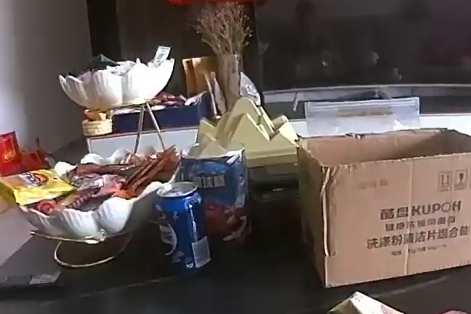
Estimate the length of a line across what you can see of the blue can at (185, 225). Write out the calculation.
Physical size ~ 5.8 cm
Edge pixels: (160, 230), (204, 223)
Apparent size = sqrt((204 - 160)**2 + (230 - 223)**2) = 45 px
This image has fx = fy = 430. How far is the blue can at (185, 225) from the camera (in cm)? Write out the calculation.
Depth = focal length * physical size / apparent size = 430 * 5.8 / 45 = 55.4 cm
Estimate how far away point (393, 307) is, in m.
0.459
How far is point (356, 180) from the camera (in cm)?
44.1
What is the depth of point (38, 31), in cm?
264.8
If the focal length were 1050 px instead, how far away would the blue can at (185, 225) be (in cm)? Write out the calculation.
Depth = focal length * physical size / apparent size = 1050 * 5.8 / 45 = 135.3 cm
